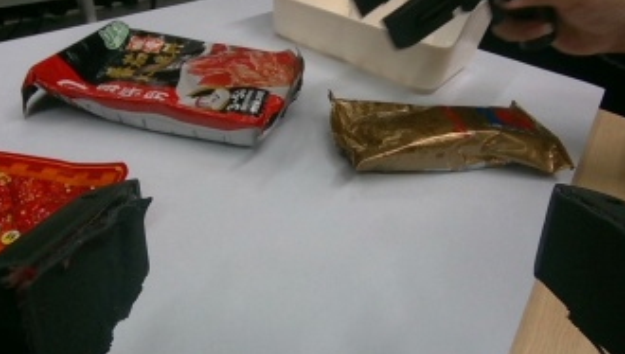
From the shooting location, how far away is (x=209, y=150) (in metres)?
0.303

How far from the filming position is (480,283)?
0.779 ft

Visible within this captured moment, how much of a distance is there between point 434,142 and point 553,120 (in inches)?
7.84

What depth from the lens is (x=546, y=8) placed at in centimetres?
29.1

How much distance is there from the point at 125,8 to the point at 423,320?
252.6 centimetres

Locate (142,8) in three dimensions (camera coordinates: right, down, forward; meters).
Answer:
(-0.954, -0.948, 2.297)

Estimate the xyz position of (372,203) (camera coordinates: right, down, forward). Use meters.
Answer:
(0.040, 0.018, 0.279)

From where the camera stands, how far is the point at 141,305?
0.645ft

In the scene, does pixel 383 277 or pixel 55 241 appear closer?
pixel 55 241

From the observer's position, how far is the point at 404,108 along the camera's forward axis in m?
0.339

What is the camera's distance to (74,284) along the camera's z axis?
6.4 centimetres

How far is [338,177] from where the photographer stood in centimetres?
29.7

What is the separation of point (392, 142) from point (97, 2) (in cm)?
241.7

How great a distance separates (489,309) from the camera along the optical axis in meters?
0.223

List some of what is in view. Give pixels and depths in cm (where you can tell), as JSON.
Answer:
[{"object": "tray", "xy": [375, 27]}, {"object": "gold packet", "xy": [446, 137], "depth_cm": 30.0}]

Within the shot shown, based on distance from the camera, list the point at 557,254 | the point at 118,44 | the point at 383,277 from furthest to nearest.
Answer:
the point at 118,44, the point at 383,277, the point at 557,254

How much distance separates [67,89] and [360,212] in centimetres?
22.9

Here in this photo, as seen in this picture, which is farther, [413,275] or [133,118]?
[133,118]
